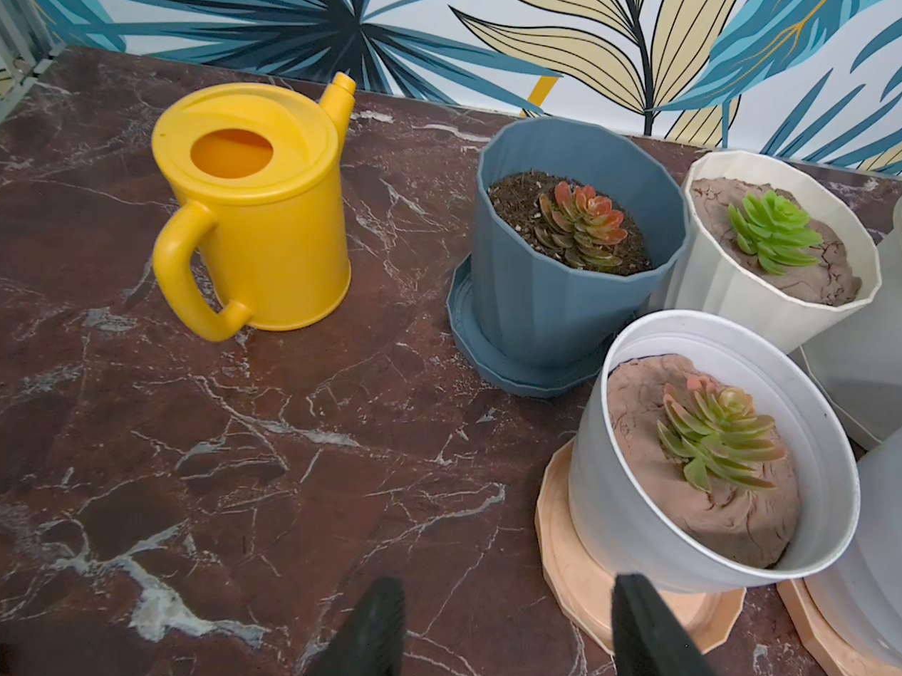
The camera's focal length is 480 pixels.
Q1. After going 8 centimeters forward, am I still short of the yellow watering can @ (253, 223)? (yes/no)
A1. yes

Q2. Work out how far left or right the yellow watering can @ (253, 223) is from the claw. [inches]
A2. 5.5 left

